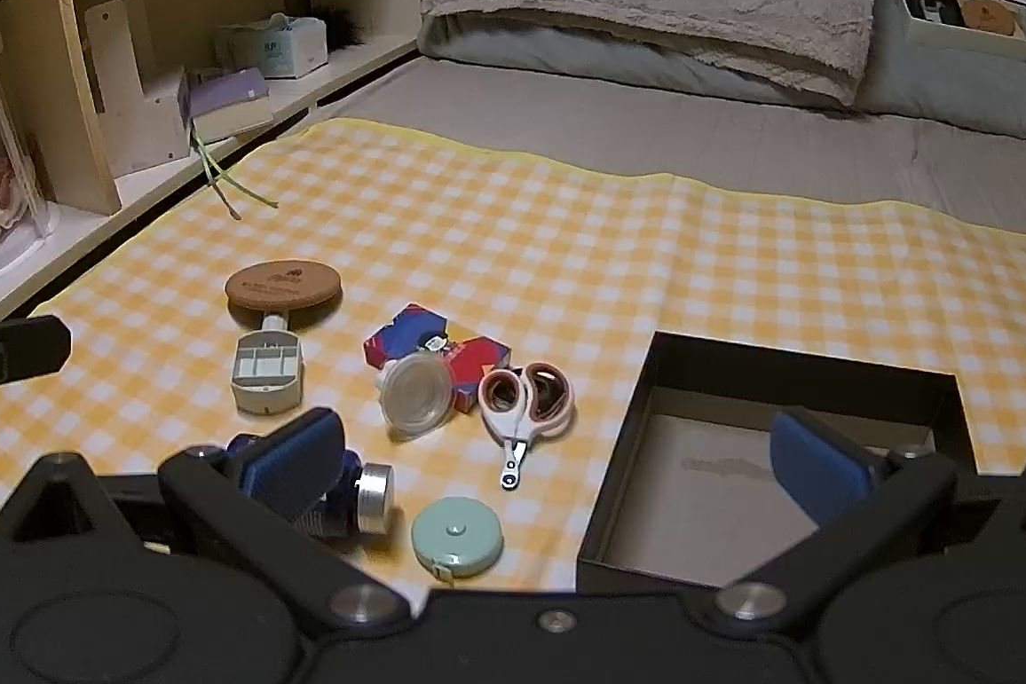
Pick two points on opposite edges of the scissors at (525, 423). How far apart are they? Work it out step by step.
Physical size: about 5.3 cm
Edge pixels: (491, 433), (574, 410)
Apparent size = sqrt((574 - 491)^2 + (433 - 410)^2) = 86 px
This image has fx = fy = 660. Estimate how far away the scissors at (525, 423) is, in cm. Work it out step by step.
Distance from the camera = focal length * physical size / apparent size = 660 * 5.3 / 86 = 40.7 cm
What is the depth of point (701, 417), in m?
0.40
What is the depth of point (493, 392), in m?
0.41
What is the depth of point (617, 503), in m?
0.34
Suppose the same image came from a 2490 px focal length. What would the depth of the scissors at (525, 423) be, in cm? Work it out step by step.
Distance from the camera = focal length * physical size / apparent size = 2490 * 5.3 / 86 = 153.5 cm
